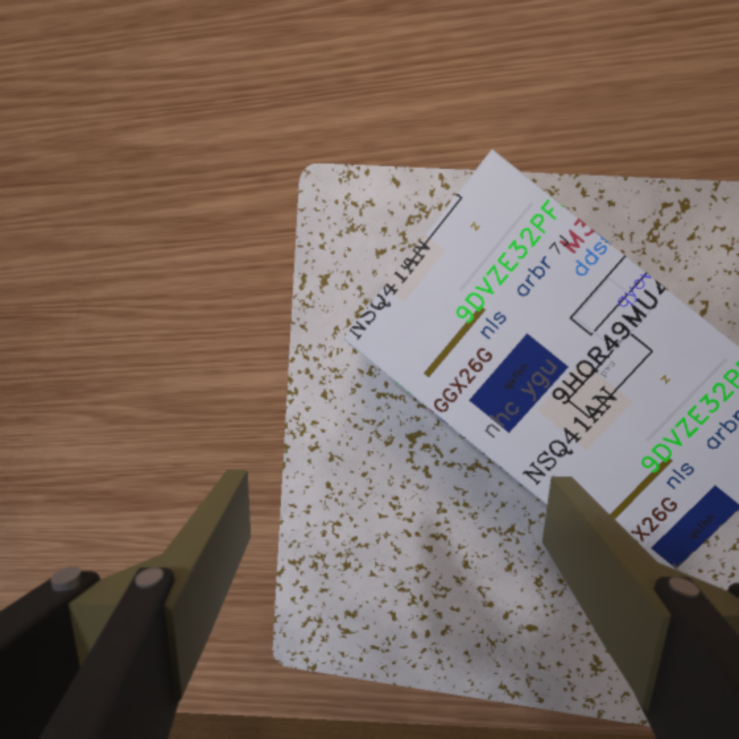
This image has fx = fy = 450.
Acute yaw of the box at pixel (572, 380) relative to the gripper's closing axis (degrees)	38
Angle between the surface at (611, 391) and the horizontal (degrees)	0
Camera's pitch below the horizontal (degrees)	81
